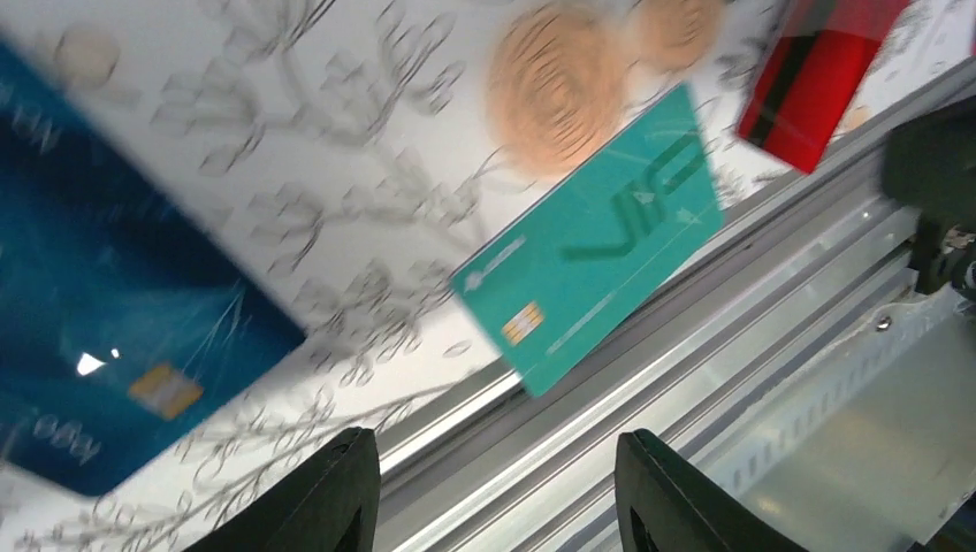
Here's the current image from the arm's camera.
If the photo were rotated 180 degrees, would the teal card @ (578, 263) be to the right or left of the blue VIP card @ (144, 330)?
Answer: Left.
A shout from the camera bounces off each object. Which of the teal card @ (578, 263) or the blue VIP card @ (144, 330) sends its echo back quicker?
Answer: The blue VIP card.
